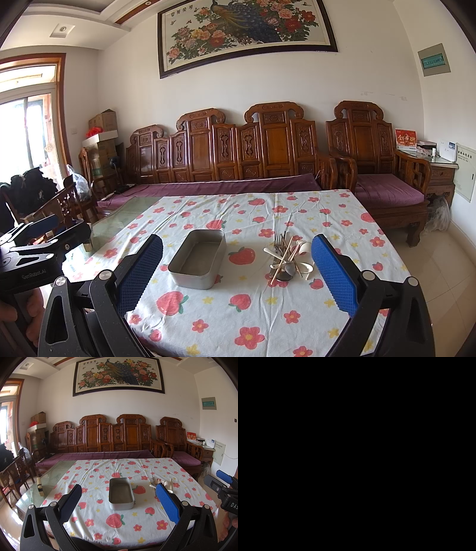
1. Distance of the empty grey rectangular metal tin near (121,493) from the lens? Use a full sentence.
The distance between the camera and the empty grey rectangular metal tin near (121,493) comes out to 0.51 m.
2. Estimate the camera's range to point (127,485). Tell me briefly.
Point (127,485) has a depth from the camera of 0.57 m.
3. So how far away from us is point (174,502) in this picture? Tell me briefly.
The image puts point (174,502) at a depth of 0.07 m.
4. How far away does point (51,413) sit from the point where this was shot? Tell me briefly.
The camera sees point (51,413) at a depth of 1.47 m.
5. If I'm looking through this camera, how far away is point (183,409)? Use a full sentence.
Relative to the camera, point (183,409) sits at a depth of 1.37 m.
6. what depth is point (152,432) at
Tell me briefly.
Looking through the camera, point (152,432) is about 1.59 m away.
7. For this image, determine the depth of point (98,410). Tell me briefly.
The camera sees point (98,410) at a depth of 1.50 m.
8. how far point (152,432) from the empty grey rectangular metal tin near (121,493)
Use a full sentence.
The Euclidean distance from point (152,432) to the empty grey rectangular metal tin near (121,493) measures 1.42 m.
